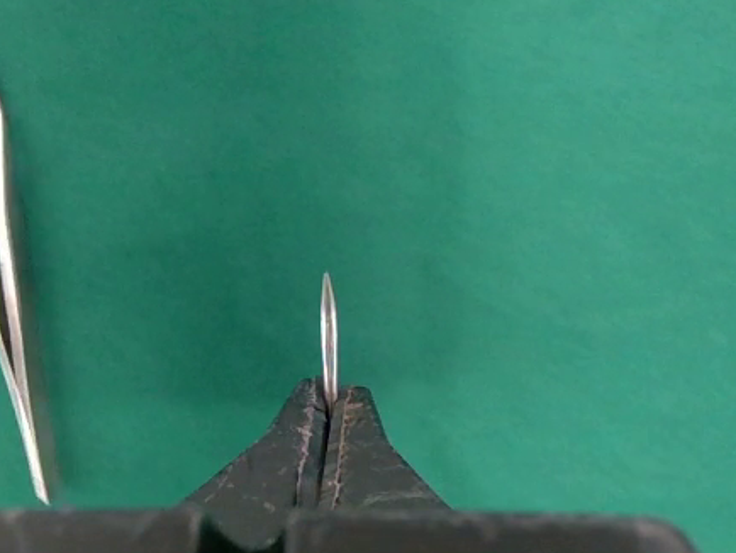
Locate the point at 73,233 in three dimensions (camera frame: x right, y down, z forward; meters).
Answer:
(-0.070, -0.010, 0.158)

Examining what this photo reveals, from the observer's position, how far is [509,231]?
0.153m

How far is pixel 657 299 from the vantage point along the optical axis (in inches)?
6.17

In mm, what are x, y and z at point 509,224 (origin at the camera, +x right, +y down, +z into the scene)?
(32, -12, 153)

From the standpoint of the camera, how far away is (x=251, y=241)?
157 millimetres

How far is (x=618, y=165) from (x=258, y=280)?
86mm

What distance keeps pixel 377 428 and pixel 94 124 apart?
0.094 m

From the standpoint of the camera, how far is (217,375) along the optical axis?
0.550 ft

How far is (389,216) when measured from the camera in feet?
0.504

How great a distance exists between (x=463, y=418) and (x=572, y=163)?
67 millimetres

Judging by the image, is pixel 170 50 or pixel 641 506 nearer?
pixel 170 50

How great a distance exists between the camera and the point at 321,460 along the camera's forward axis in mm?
99

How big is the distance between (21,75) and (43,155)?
1.7 centimetres

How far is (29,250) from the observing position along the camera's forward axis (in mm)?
159

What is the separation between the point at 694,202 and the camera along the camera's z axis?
0.150 meters

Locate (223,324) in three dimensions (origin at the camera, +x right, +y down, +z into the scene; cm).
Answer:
(-3.6, 1.2, 16.3)

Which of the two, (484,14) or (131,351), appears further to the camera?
(131,351)

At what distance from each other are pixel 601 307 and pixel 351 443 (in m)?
0.082

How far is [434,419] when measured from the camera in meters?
0.169

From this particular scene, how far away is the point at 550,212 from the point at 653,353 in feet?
0.145
